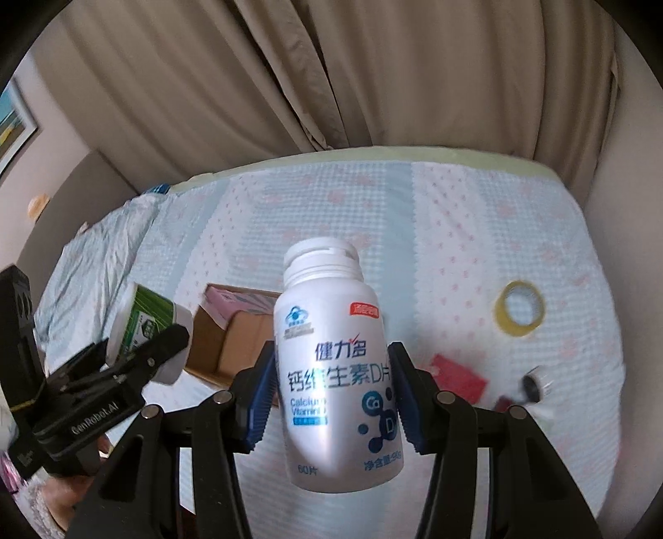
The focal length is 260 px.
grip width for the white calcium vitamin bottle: 4.7 cm
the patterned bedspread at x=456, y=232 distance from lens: 43.5 cm
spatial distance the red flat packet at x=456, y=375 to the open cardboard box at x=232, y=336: 37.8 cm
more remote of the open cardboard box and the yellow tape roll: the open cardboard box
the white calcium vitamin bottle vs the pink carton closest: the white calcium vitamin bottle
